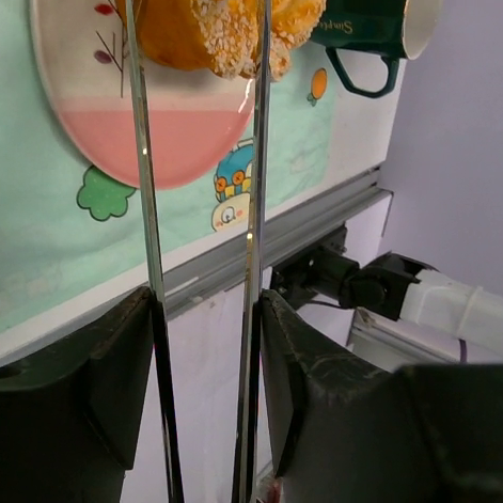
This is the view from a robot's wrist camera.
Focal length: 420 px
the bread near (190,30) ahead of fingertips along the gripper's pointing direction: 15.1 centimetres
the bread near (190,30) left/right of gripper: left
